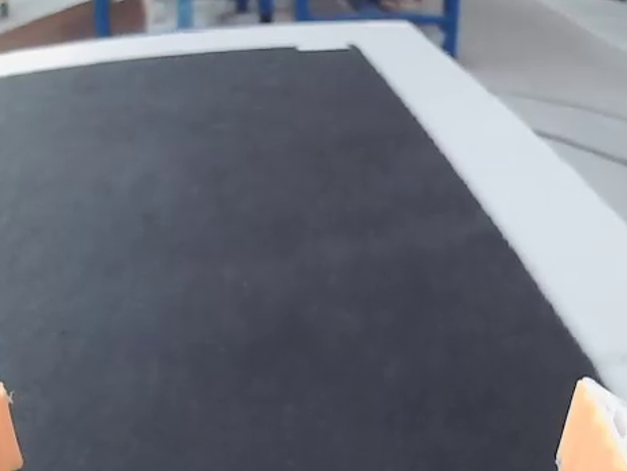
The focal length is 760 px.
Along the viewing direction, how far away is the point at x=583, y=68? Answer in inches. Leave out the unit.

143.4

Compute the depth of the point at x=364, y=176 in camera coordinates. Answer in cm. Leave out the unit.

60.3

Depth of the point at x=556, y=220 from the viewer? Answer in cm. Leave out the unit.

57.9

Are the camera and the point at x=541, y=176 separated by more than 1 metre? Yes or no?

no

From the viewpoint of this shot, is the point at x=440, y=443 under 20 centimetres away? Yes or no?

no

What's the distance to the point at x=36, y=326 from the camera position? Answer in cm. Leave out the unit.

42.6

